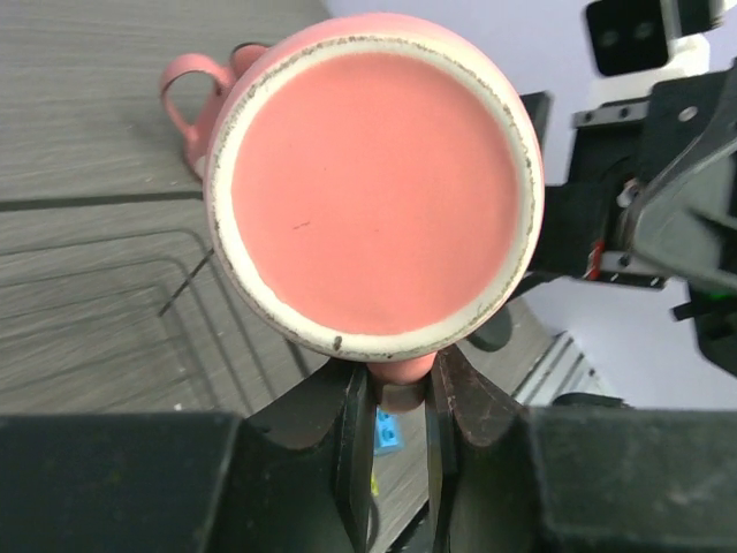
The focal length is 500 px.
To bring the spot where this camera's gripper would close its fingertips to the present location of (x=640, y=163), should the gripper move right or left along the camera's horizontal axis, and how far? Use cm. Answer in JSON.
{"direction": "right", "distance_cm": 12.2}

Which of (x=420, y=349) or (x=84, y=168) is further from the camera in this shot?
(x=84, y=168)

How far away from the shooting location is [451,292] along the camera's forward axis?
91 millimetres

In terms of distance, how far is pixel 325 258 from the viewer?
0.090 metres

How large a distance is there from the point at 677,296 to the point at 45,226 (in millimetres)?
720

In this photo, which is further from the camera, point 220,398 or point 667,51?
point 220,398

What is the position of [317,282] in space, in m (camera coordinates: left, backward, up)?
(0.009, -0.091, -0.001)

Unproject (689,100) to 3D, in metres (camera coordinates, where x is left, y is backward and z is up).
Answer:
(-0.148, -0.217, 0.081)

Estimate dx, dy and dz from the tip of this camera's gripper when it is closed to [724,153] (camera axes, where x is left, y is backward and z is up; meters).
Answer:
(-0.123, -0.024, 0.064)

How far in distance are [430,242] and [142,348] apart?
0.345m

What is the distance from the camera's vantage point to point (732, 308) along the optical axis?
277 mm

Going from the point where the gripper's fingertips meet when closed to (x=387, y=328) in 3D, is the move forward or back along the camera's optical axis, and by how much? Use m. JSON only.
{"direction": "back", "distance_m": 0.055}

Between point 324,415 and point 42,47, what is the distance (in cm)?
51.5

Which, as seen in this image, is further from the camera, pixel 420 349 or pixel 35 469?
pixel 420 349

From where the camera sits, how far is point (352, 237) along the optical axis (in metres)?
0.089

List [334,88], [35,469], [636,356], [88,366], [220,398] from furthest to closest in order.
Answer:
[636,356], [220,398], [88,366], [334,88], [35,469]

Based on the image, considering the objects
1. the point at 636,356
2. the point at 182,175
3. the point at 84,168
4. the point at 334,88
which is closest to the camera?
the point at 334,88

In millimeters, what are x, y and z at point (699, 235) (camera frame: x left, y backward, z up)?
(-126, -180, 16)

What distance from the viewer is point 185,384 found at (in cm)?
38.5

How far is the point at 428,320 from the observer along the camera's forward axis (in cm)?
9.3

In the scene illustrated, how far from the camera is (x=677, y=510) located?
29mm

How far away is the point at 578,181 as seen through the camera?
26.2 centimetres

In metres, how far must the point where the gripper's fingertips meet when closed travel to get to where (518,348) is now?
0.562

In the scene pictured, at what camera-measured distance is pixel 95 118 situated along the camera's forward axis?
0.450 meters

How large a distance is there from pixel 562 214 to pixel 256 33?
54.6cm

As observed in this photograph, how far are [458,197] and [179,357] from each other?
35.4 centimetres
